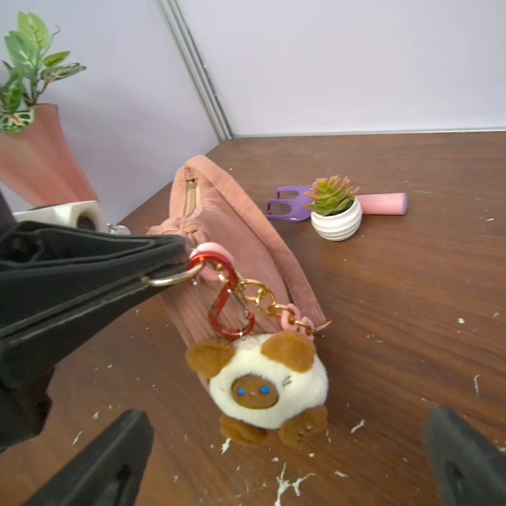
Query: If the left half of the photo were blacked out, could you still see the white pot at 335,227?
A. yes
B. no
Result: A
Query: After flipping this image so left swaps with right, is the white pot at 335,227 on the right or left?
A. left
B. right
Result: A
